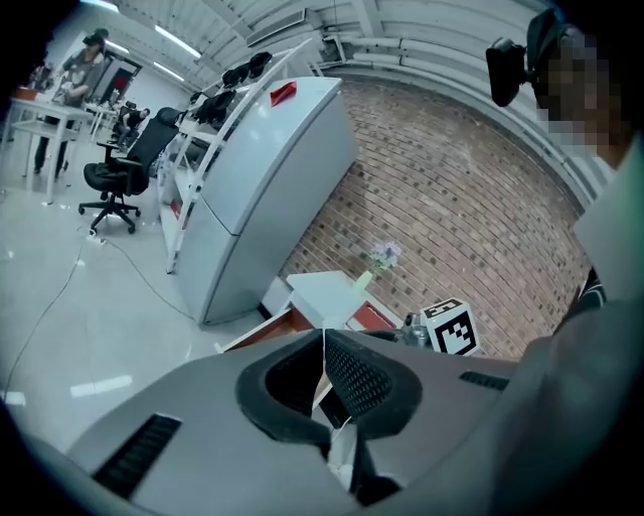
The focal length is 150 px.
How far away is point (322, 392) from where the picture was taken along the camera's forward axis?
401mm

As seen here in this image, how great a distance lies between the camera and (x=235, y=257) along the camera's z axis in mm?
748

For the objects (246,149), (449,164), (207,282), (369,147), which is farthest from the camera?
(369,147)

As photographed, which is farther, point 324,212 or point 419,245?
point 324,212

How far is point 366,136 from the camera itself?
41.20 inches

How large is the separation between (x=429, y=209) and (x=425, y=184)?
0.179 m

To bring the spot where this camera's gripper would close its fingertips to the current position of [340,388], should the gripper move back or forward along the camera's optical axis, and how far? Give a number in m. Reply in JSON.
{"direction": "back", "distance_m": 0.032}

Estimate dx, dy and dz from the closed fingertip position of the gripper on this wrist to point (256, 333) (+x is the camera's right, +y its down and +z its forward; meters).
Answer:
(-0.243, 0.212, 0.369)

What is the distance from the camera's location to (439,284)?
33.07 inches

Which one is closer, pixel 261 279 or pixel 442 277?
pixel 442 277

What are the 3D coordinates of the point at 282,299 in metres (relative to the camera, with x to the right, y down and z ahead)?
(-0.344, 0.356, 1.233)

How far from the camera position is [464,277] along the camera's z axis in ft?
2.542

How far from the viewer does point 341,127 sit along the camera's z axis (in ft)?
2.247

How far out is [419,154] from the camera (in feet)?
2.929

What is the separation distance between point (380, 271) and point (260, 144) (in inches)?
39.65

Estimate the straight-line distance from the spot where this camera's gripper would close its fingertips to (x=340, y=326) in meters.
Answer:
0.369

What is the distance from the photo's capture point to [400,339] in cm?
19.8

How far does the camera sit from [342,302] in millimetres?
606

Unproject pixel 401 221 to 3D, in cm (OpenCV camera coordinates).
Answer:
(52.8, -24.4, 94.4)

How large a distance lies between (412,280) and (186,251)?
153.7cm

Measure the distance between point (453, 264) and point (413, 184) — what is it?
1.968 ft

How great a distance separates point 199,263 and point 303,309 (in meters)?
0.710

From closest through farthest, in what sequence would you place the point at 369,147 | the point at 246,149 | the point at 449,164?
the point at 246,149
the point at 449,164
the point at 369,147

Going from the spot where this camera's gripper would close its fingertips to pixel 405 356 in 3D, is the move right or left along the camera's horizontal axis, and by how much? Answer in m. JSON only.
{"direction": "right", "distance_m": 0.036}

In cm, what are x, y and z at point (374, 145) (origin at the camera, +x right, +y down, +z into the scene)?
(41.0, -89.1, 102.1)

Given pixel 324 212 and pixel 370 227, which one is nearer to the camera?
pixel 370 227

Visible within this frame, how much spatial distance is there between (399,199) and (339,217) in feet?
1.475
